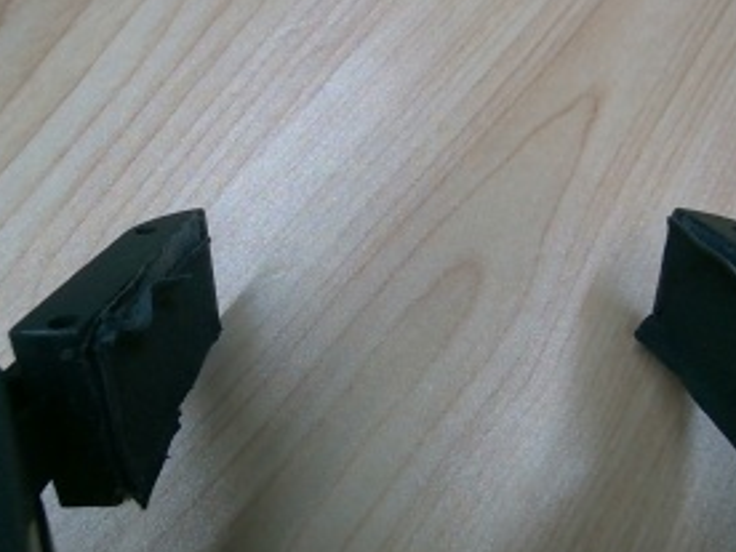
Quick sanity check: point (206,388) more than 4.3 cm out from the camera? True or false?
true
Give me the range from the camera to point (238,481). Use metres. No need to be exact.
0.09 m
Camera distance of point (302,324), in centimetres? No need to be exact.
10 cm
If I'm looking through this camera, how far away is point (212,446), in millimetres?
94 mm
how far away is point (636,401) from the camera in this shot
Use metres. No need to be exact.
0.09 m
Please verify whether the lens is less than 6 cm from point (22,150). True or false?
false
